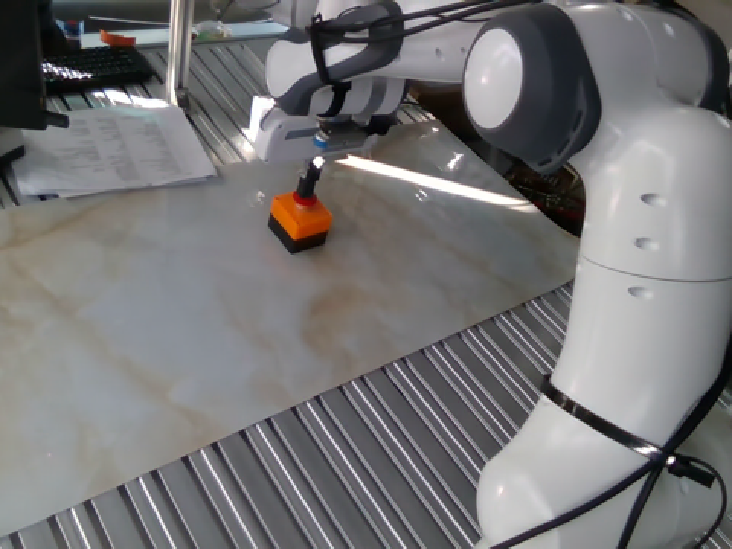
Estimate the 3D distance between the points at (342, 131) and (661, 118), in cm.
62.2
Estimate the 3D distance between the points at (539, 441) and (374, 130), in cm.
65.5
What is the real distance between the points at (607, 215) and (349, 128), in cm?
61.6
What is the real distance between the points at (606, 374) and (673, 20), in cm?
27.2
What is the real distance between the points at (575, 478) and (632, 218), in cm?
18.6
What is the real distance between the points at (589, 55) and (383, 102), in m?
0.414
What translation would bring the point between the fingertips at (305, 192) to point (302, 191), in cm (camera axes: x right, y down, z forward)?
-0.4, -0.1, -1.5
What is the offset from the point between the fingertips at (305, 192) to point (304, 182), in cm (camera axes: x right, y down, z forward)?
-0.1, -1.4, -2.6
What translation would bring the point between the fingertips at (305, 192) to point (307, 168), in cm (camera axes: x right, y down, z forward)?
0.6, -3.1, -5.2
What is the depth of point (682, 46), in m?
0.506
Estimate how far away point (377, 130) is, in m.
1.062
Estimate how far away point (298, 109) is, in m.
0.821
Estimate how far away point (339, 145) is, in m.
1.047
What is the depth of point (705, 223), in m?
0.445
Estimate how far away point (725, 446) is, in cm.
55.4
